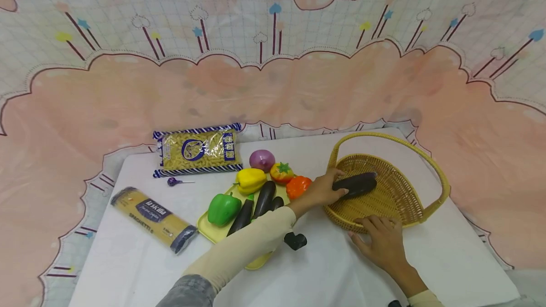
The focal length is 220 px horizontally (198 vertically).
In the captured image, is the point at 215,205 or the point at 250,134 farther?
the point at 250,134

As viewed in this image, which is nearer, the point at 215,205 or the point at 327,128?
the point at 215,205

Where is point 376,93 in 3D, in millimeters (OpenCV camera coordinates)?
(326, -208, 670)

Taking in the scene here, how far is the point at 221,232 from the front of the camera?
0.593 m

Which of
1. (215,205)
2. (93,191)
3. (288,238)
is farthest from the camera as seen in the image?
(93,191)

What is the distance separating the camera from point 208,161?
68.8 centimetres

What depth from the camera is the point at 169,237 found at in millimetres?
554

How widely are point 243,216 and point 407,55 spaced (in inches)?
25.72

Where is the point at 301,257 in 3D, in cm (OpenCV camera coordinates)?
(7.0, 28.3, 54.1)

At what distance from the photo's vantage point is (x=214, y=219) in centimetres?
56.2

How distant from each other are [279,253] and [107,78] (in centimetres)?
61.5

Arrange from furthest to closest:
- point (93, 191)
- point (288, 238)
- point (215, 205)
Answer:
point (93, 191) → point (215, 205) → point (288, 238)

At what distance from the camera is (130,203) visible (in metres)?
0.615

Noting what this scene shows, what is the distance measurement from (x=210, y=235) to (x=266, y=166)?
25.8cm

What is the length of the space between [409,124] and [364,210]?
398 mm

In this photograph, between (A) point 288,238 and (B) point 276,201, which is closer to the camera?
(A) point 288,238

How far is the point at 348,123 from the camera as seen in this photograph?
0.770 metres

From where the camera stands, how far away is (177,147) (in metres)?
0.696

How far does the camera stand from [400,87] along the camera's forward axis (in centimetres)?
66.1

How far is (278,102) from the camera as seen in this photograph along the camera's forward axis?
0.670 m

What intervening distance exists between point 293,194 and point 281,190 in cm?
6.2

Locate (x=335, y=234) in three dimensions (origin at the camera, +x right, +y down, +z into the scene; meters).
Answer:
(0.163, 0.232, 0.566)

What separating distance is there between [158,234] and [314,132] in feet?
1.920
